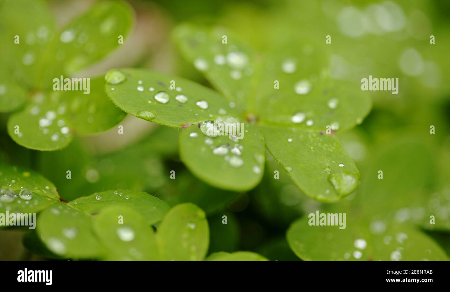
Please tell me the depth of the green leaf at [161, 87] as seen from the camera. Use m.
Roughly 0.050 meters.

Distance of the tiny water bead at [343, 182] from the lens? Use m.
Roughly 0.044 meters.

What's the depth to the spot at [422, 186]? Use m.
Roughly 0.066 meters.

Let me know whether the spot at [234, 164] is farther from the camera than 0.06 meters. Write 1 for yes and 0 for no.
0

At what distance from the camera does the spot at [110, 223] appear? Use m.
Roughly 0.041 meters.

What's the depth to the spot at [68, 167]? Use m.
Roughly 0.060 meters.

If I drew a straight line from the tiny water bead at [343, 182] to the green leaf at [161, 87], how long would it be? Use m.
Roughly 0.020 meters.

